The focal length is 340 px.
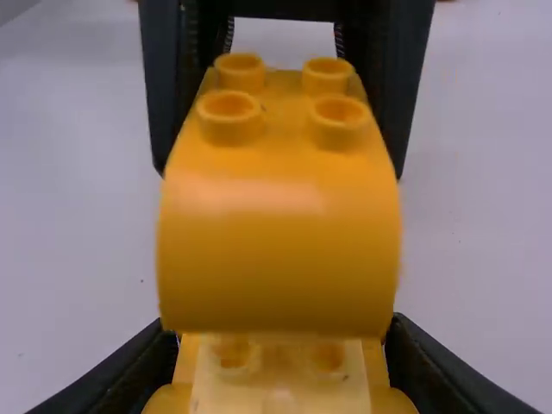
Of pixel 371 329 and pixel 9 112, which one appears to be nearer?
pixel 371 329

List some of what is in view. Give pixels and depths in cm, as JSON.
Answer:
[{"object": "curved yellow block", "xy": [281, 260], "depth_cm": 4.7}]

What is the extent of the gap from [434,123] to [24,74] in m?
0.28

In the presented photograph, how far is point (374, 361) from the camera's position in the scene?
0.241 ft

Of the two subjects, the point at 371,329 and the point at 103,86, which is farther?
the point at 103,86

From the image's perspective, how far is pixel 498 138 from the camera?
0.19 m

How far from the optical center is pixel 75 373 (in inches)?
3.96

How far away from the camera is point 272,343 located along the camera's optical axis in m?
0.06

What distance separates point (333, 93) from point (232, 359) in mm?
53

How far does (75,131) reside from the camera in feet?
0.62

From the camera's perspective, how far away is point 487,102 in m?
0.22

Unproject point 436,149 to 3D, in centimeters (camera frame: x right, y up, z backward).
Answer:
(8.5, 3.3, -17.9)

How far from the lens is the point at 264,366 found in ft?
0.20

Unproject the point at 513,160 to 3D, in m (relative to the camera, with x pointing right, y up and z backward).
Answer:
(0.122, 0.026, -0.173)

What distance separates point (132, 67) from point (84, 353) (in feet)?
0.70

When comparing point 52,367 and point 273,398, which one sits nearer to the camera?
point 273,398

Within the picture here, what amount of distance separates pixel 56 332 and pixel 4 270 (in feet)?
0.13

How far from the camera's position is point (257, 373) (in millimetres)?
61
